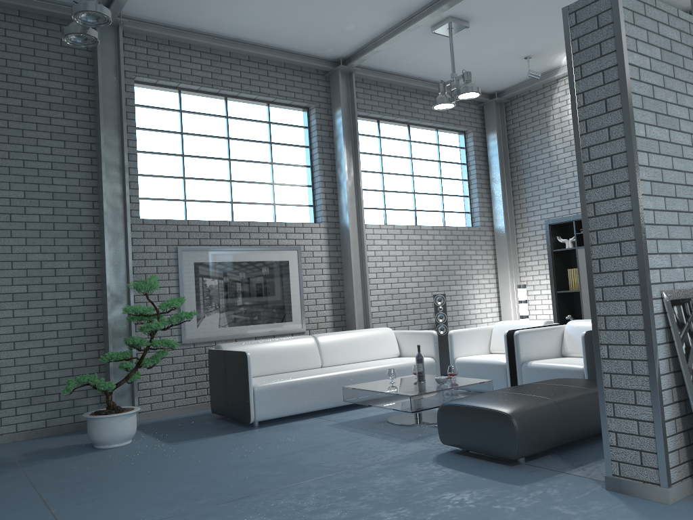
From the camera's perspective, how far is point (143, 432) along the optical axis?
5300 millimetres

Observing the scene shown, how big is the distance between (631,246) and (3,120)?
5.32 metres

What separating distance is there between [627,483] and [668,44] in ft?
7.45

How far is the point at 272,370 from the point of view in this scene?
585 cm

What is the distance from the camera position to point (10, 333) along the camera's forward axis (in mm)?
5332

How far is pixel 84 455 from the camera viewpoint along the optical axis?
15.0 feet

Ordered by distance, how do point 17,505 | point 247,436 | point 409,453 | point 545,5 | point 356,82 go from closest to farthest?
point 17,505 → point 409,453 → point 247,436 → point 545,5 → point 356,82

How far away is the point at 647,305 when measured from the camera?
2.83m

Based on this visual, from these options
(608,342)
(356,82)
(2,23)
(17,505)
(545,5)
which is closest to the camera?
(608,342)

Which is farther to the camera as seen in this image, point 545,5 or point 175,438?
point 545,5

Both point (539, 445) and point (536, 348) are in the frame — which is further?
point (536, 348)

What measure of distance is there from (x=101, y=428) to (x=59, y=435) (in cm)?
101

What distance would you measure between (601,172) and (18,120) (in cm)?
506

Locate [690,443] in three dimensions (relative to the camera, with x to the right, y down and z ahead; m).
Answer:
(1.68, 0.89, 2.93)

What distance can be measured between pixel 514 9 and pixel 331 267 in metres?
3.53

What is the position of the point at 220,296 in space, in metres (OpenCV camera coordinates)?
(-1.36, 0.39, 6.48)

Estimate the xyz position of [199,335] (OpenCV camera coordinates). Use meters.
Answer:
(-1.54, 0.79, 6.31)

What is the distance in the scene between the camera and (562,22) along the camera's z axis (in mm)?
6778

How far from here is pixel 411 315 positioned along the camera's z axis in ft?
26.3

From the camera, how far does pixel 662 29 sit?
3.16 meters

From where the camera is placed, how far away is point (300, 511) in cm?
300

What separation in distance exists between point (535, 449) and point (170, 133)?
4.96 metres
